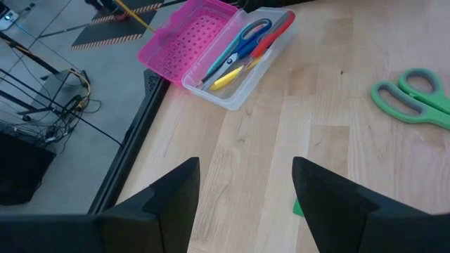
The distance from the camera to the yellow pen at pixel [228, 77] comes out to 408 mm.
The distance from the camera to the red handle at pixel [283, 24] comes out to 380 mm.
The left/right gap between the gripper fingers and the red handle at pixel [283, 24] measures 84 mm to the right.
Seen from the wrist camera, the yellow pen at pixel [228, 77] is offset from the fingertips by 8 mm to the left.
